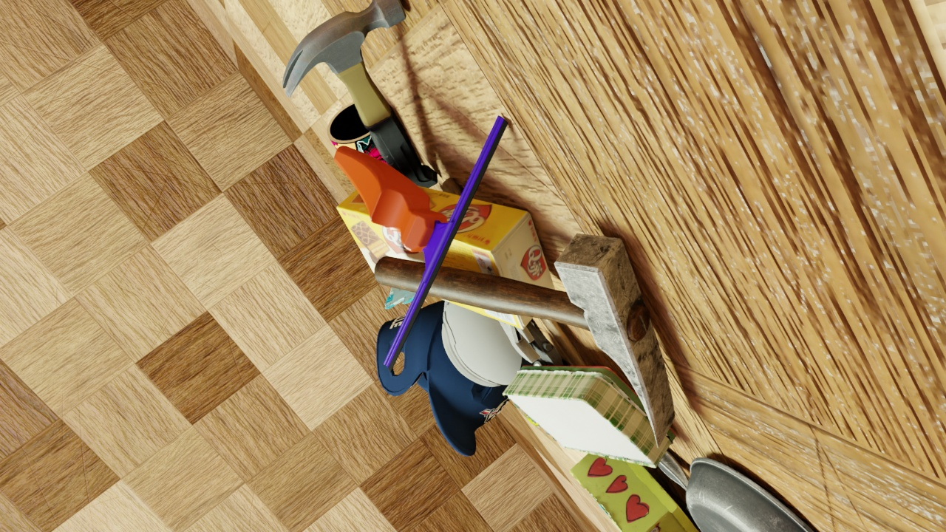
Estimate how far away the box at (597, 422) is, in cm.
76.1
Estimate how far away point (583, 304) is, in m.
0.61
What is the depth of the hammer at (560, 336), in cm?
80.2
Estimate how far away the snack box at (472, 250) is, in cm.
71.3
